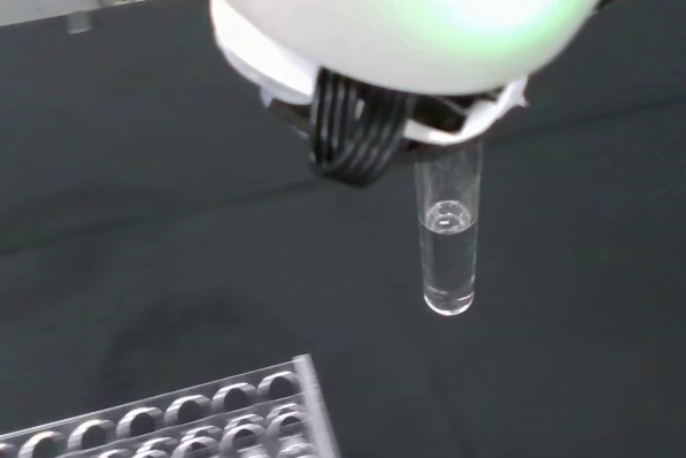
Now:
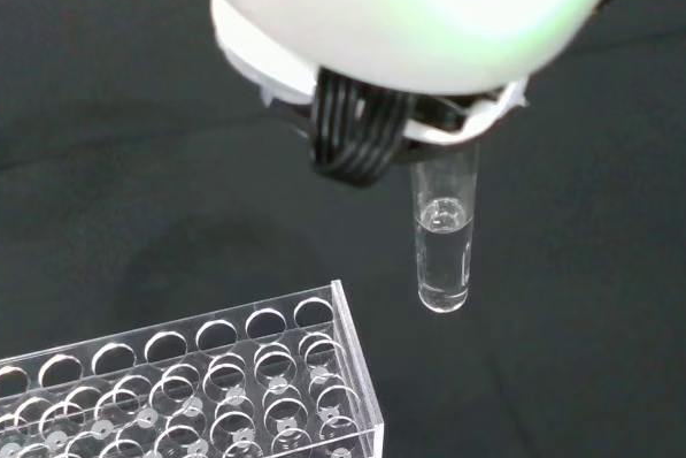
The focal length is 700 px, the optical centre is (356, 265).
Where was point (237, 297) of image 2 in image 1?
[210, 372]
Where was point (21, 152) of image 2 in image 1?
[12, 239]
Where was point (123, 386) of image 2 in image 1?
out of view
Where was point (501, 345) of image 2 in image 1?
[461, 411]
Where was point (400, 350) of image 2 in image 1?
[366, 418]
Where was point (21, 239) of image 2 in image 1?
[10, 322]
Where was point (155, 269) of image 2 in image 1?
[136, 347]
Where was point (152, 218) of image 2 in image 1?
[134, 298]
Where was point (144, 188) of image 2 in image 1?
[127, 269]
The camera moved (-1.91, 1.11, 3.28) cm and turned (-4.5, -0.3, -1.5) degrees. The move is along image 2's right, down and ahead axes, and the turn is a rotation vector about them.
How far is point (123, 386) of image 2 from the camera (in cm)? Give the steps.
Match in image 1: out of view, so can't triangulate
Depth ≈ 39.9 cm
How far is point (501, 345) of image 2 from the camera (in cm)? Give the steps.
Match in image 1: (461, 411)
Lens distortion: small
Corrected for the turn = (461, 411) rotated by (4.5, 0.3, 1.5) degrees = (460, 357)
Disparity in x = 460 - 501 = -41 px
Pixels from centre = 460 - 356 = 104 px
Depth = (focal length * move right - pixels from centre * move ahead) / disparity = (700 * (-1.91) - 104 * 3.28) / (-41) = (-1337 - 341.12) / (-41) = -1678.12 / (-41) = 40.9 cm
